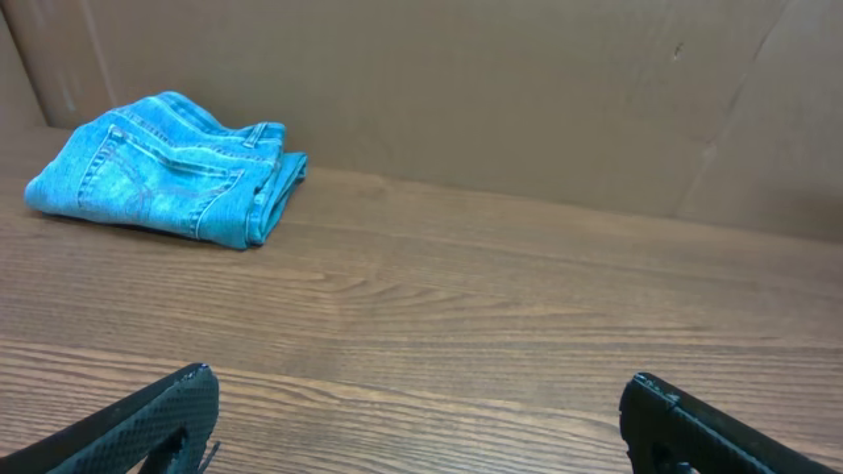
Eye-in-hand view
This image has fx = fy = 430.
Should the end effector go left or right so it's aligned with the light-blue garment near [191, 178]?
It's left for the light-blue garment.
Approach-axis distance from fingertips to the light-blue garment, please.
Around 355 millimeters to go.
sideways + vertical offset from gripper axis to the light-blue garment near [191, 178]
Go 242 millimeters left and 68 millimeters down.
